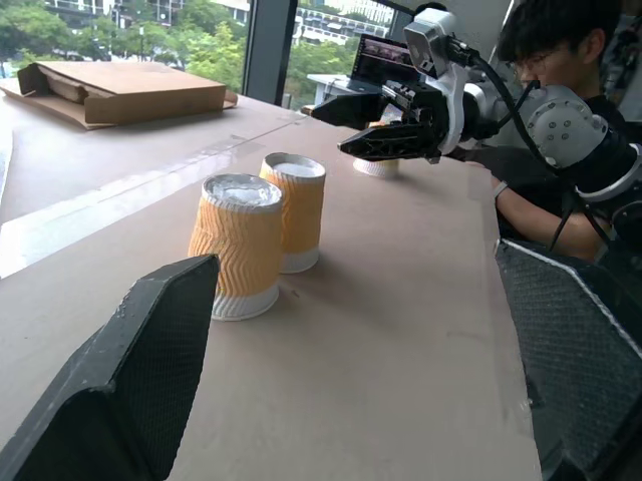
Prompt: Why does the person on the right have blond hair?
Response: The person's hair is black, not blond.

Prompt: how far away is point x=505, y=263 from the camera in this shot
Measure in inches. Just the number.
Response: 3.9

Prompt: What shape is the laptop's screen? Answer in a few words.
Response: Rectangular

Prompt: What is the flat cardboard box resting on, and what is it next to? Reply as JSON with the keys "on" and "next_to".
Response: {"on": "table", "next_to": "window"}

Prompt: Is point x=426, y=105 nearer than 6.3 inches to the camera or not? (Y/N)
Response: N.

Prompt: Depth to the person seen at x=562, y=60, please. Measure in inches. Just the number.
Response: 31.0

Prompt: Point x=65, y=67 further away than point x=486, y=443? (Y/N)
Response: Y.

